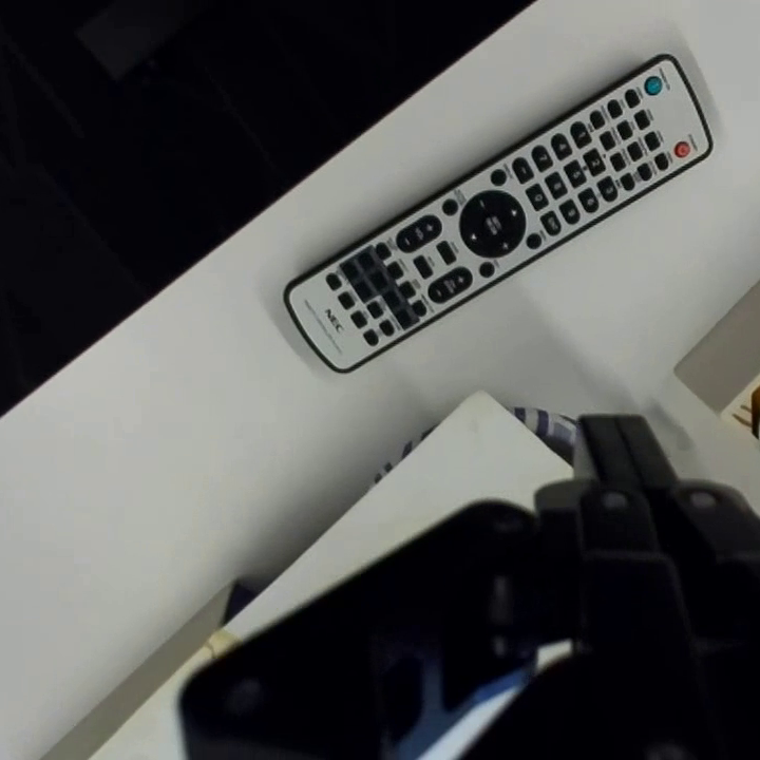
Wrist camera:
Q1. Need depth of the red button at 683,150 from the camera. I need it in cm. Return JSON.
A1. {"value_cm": 34.8}

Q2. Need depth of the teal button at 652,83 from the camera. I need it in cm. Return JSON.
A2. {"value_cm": 33.7}

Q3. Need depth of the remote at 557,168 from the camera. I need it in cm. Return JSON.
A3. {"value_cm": 34.6}

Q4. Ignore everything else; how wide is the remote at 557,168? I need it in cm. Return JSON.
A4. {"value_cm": 4.7}

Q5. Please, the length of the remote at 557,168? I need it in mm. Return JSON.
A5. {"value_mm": 207}

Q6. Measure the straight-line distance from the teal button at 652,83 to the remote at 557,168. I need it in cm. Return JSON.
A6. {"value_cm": 5.4}

